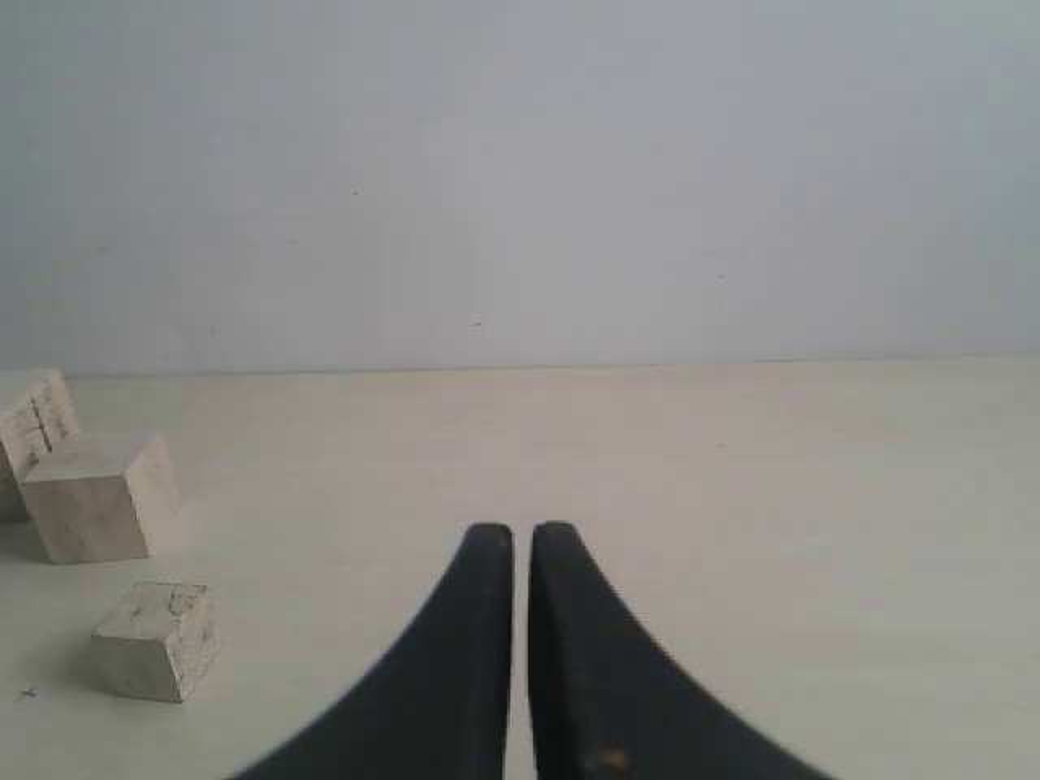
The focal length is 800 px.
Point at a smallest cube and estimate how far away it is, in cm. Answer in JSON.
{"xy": [156, 642], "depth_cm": 36.9}
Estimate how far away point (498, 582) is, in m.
0.10
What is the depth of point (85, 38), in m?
0.60
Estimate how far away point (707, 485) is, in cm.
52.4
